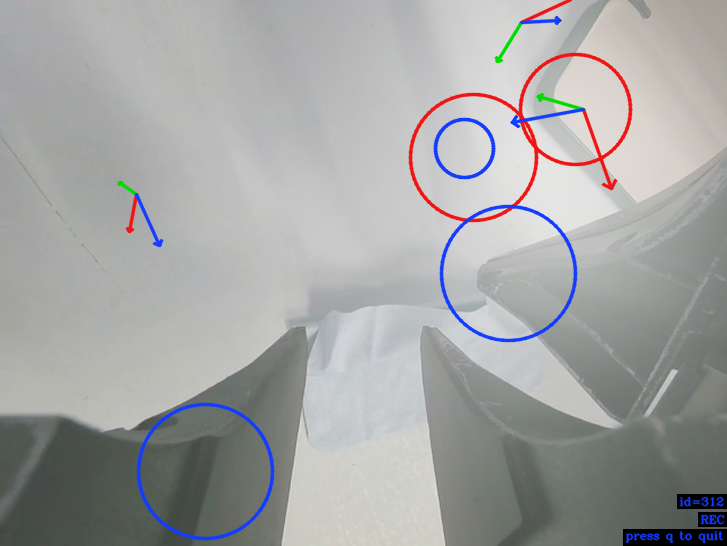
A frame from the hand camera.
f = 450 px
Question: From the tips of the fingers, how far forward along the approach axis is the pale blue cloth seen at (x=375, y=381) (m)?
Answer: 0.014 metres

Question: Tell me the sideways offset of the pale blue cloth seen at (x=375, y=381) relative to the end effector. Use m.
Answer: 0.006 metres to the right

